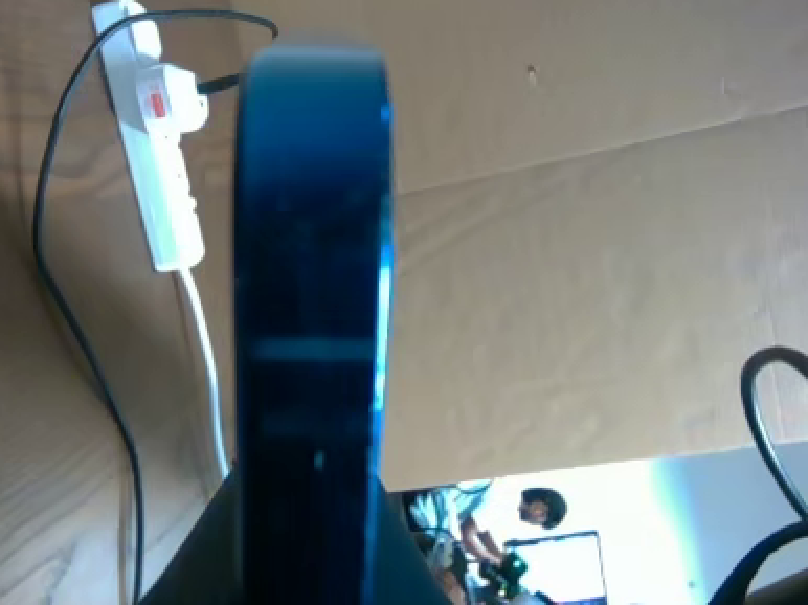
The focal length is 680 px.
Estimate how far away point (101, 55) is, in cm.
50.8
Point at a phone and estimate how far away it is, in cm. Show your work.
Position in the image: (310, 275)
Opposite edges: (235, 338), (386, 338)
Size in the image = 386 - 235 = 151 px
True size ≈ 1.2 cm
Depth = focal length · true size / size in the image = 680 · 1.2 / 151 = 5.4 cm
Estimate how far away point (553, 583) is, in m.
2.690
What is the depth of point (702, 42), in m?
0.807
